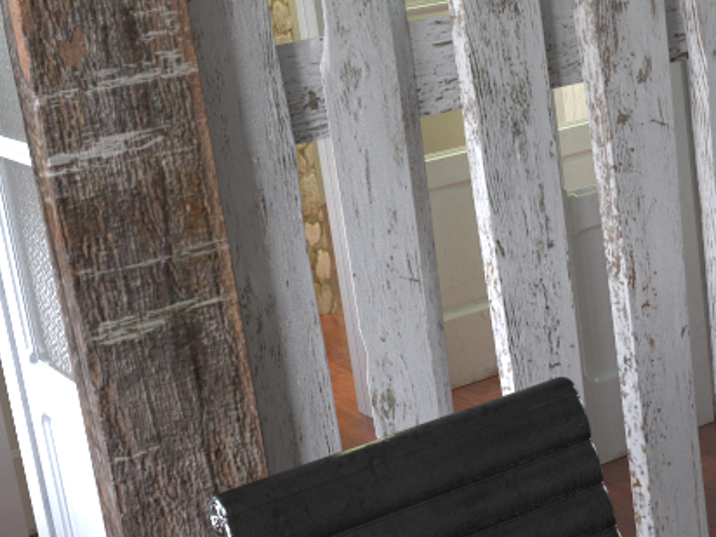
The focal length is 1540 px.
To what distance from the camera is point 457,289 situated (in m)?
4.77

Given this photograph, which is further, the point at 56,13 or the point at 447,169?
the point at 447,169

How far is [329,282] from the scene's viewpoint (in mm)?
5858

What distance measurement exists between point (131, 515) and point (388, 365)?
37 centimetres

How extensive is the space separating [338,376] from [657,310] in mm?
3068

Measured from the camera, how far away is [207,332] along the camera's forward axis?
175 centimetres

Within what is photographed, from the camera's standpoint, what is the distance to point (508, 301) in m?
1.99

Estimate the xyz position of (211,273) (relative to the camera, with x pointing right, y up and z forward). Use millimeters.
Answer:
(-160, -5, 1742)

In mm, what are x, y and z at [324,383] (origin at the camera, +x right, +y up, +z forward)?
(-39, -138, 1875)

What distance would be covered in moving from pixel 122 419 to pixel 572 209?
231 cm

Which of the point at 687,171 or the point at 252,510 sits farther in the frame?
the point at 687,171

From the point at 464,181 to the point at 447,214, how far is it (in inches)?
4.5

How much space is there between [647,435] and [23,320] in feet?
4.73

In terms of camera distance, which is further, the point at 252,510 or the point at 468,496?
the point at 468,496

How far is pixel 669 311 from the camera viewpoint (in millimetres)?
2115

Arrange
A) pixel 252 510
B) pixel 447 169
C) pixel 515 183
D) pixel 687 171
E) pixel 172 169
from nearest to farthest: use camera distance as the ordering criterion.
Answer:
pixel 252 510, pixel 172 169, pixel 515 183, pixel 687 171, pixel 447 169

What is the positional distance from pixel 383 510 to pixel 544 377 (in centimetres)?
55

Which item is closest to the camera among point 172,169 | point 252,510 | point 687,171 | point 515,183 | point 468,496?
point 252,510

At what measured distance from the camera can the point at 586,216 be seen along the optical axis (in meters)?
3.89

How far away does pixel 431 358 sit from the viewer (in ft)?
6.38

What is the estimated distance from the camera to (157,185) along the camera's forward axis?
1.70 metres

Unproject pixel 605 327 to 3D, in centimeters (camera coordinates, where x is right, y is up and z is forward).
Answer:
(65, -16, 400)

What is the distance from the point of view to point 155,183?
170cm
